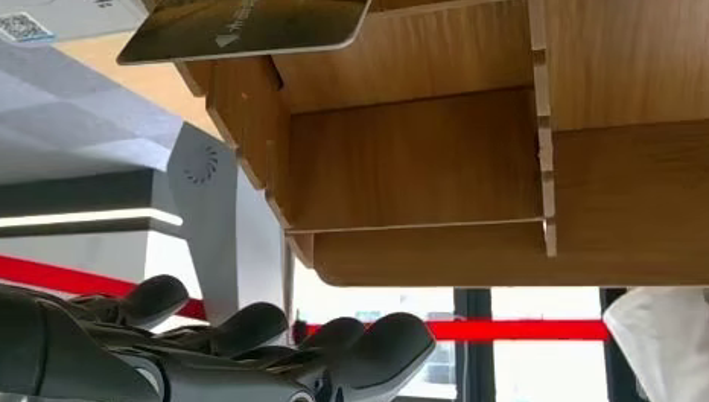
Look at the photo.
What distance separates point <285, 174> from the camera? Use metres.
0.262 m

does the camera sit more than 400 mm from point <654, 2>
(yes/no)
no

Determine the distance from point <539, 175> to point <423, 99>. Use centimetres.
5.2 cm

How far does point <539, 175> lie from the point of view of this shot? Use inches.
9.4 in

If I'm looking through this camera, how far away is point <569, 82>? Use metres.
0.247 m

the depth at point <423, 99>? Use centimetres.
26.0 cm

